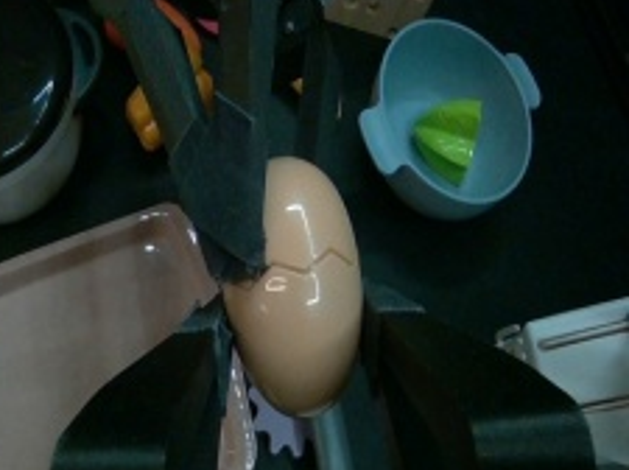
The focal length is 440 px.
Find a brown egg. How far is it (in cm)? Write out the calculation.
Location: (297, 328)
Edge pixels: (225, 286), (359, 286)
Apparent size = 359 − 225 = 134 px
Physical size ≈ 3.6 cm
Distance = focal length × physical size / apparent size = 440 × 3.6 / 134 = 11.8 cm
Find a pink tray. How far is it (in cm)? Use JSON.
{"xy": [6, 356], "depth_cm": 25.8}
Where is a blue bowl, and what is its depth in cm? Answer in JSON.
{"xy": [429, 65], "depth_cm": 34.5}
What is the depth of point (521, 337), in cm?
21.9
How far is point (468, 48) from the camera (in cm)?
33.6
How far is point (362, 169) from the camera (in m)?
0.35
